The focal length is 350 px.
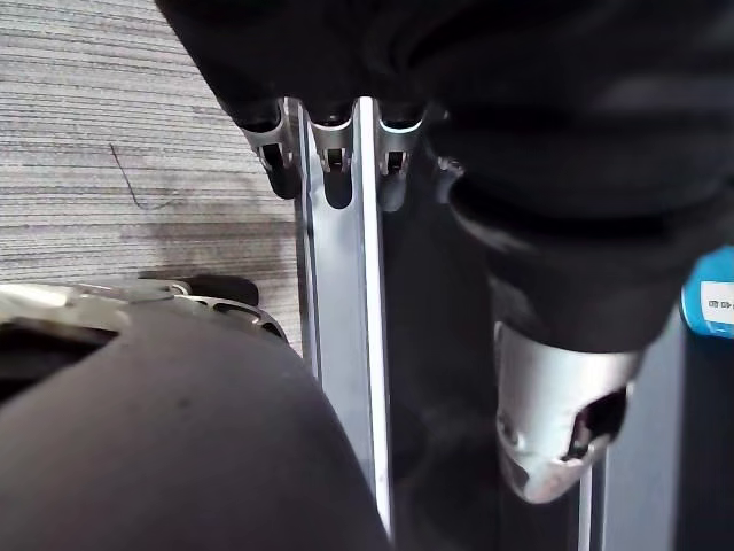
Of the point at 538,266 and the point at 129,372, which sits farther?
the point at 129,372

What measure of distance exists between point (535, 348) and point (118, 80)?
0.672m

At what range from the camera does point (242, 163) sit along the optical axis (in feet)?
1.883

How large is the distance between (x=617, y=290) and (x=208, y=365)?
0.336 ft

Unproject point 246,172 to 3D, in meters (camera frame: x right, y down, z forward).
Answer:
(-0.217, -0.185, 0.576)

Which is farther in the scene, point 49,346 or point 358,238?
point 358,238

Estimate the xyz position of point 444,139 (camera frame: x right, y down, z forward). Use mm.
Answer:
(13, -28, 68)

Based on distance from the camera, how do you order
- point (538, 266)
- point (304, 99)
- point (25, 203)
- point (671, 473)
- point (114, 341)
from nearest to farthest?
point (538, 266) < point (304, 99) < point (114, 341) < point (671, 473) < point (25, 203)

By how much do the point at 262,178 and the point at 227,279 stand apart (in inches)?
6.99

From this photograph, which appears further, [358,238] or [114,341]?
[358,238]

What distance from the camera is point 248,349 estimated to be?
11.5 cm

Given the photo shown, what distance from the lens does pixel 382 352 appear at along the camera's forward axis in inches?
20.69

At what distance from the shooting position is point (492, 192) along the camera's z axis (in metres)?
0.066

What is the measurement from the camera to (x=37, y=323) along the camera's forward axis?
13.9 cm

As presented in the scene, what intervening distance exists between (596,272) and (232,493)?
0.080 metres

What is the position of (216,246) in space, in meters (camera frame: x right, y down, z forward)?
(-0.262, -0.063, 0.566)

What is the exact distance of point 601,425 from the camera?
8.3 cm

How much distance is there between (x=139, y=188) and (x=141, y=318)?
19.93 inches

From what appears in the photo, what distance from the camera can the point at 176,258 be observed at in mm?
546

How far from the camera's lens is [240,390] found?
0.095 meters

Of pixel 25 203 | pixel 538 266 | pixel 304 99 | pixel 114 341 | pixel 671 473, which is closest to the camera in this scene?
pixel 538 266

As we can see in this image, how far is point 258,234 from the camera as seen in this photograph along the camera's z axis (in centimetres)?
58.9
